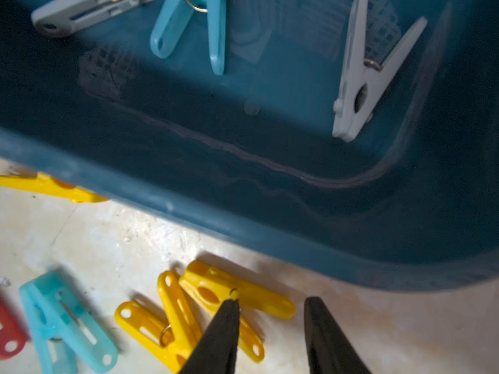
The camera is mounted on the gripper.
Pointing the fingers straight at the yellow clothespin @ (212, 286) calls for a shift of 27 mm left and 5 mm up.
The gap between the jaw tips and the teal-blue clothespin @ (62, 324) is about 101 mm.
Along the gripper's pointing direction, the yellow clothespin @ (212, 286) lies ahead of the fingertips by 11 mm.
